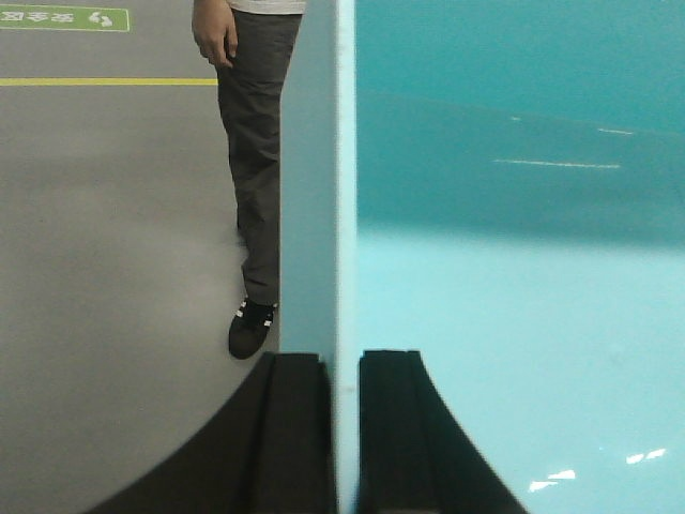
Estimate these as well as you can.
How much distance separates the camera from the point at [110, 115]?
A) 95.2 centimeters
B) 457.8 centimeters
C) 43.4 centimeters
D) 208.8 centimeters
D
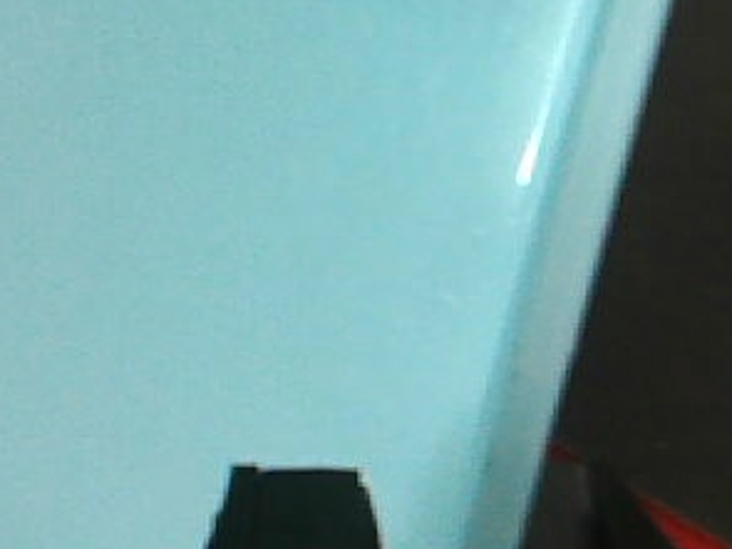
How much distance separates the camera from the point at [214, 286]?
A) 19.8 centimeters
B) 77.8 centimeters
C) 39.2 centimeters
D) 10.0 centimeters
A
